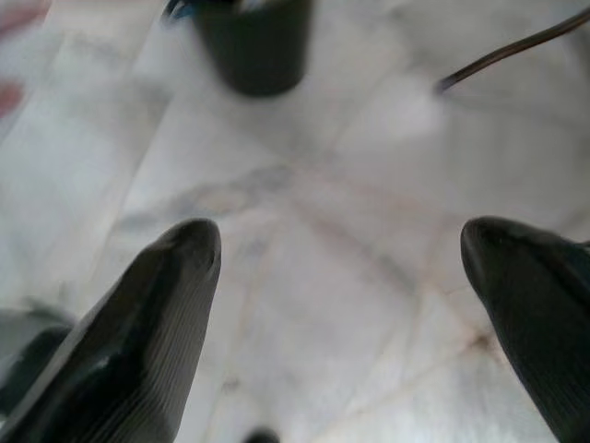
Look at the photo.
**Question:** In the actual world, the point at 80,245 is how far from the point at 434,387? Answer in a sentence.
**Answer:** From the point at 80,245 to the point at 434,387 it is 75.9 centimetres.

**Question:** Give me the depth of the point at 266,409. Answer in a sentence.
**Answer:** From the viewpoint of this photo, the point at 266,409 is 66.9 centimetres away.

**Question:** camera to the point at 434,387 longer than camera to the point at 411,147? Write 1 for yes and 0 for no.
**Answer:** 0

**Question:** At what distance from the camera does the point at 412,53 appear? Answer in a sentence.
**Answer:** The camera sees the point at 412,53 at a depth of 87.0 centimetres.

